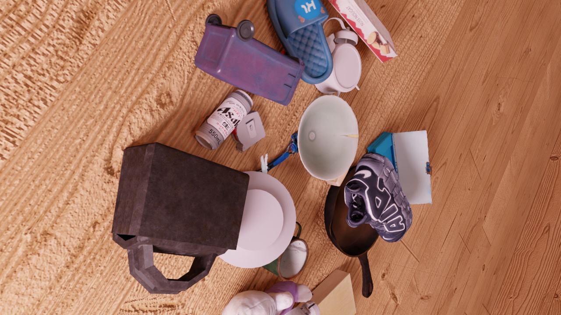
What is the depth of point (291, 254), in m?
0.759
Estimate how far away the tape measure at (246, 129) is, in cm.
71.5
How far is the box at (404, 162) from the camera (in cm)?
109.0
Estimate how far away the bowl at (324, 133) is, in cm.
82.2
